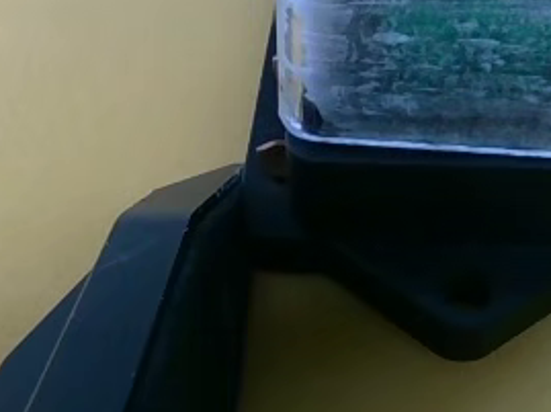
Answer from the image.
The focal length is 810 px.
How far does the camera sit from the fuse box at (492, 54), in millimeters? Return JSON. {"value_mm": 70}
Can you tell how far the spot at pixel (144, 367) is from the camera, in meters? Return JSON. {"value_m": 0.065}
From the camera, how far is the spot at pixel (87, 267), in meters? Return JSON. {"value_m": 0.104}
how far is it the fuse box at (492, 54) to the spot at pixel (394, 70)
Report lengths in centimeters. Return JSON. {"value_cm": 0.9}
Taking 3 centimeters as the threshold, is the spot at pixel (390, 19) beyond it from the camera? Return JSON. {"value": true}
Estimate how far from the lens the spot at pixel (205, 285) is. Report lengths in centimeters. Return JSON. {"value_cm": 7.9}
